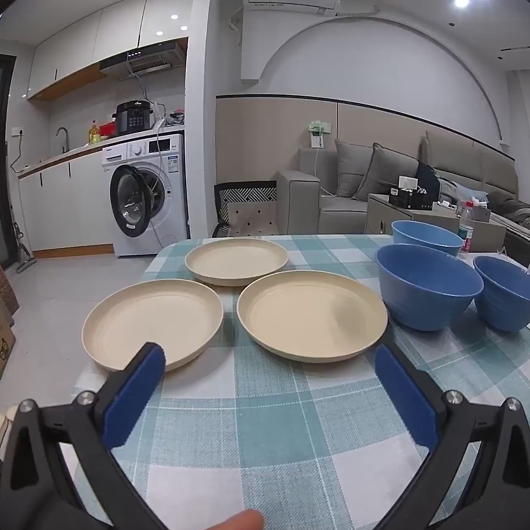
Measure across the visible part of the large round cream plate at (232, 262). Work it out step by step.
True size ≈ 19.5 cm
Opposite edges: (185, 262), (286, 262)
Size in the image = 286 − 185 = 101 px
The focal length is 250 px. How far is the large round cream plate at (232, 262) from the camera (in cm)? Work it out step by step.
Distance = focal length × true size / size in the image = 250 × 19.5 / 101 = 48.3 cm
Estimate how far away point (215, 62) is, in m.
1.439
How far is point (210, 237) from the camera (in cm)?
181.4
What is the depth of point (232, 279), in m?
0.387
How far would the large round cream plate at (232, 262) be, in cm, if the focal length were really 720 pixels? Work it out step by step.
Distance = focal length × true size / size in the image = 720 × 19.5 / 101 = 139.0 cm
